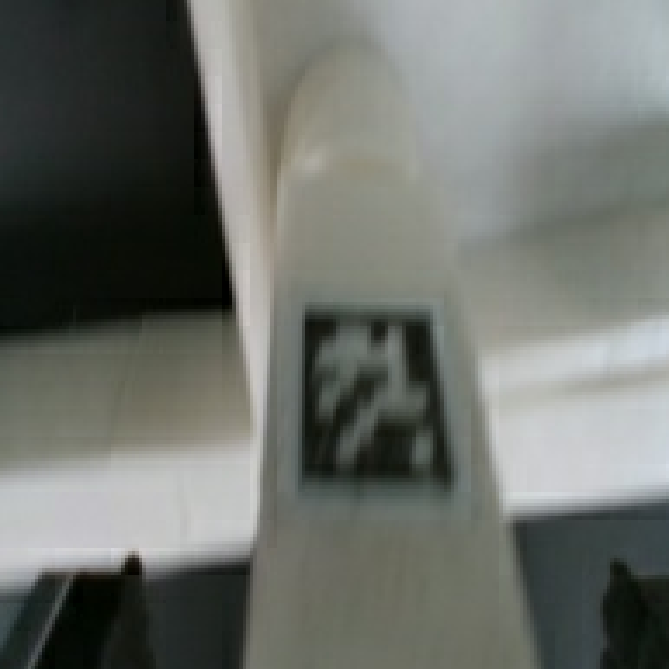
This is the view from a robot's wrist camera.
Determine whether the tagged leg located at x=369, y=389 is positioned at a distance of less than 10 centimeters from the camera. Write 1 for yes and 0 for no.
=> 1
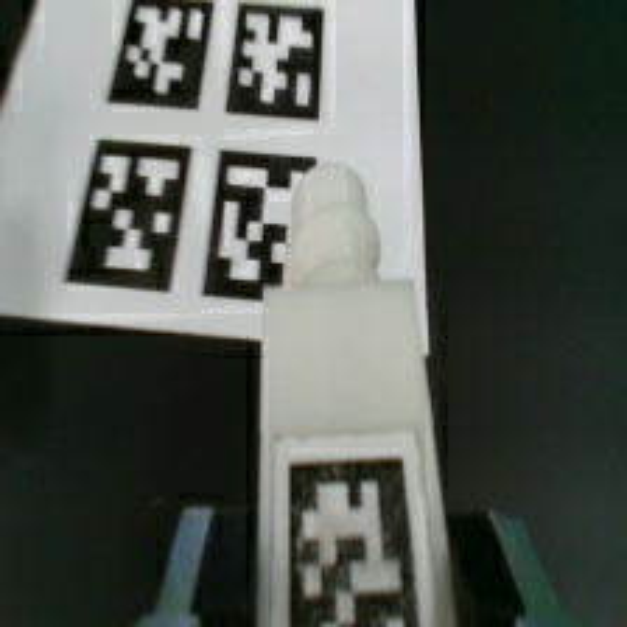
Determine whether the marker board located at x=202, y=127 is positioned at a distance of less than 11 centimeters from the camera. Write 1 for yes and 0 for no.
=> 0
